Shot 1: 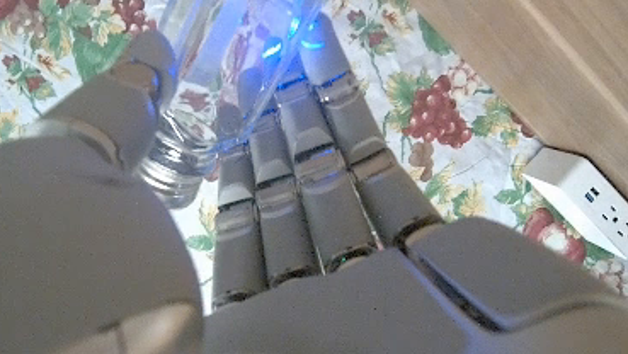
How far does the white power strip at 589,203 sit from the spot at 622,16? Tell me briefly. Close to 27.8 centimetres.
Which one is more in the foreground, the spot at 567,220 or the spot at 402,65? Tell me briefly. The nearer one is the spot at 402,65.
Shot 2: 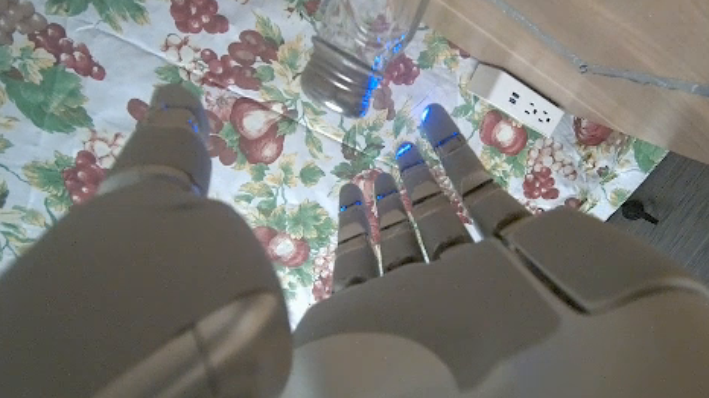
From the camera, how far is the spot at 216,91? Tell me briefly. Roughly 46.7 centimetres from the viewpoint.
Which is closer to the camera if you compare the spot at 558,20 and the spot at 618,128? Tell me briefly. Closer: the spot at 558,20
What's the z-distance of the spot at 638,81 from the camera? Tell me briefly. The depth is 21.7 centimetres.
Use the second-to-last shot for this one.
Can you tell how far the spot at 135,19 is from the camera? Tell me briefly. Roughly 44.2 centimetres from the viewpoint.
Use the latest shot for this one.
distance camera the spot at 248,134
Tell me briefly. The spot at 248,134 sits about 49.4 centimetres away.
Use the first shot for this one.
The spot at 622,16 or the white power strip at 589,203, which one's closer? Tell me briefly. The spot at 622,16 sits closer.
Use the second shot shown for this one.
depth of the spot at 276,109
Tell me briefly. 48.8 centimetres or so.
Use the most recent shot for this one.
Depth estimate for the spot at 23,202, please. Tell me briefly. Its depth is about 49.5 centimetres.
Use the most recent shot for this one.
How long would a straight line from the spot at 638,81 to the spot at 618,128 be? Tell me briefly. ~23.5 centimetres
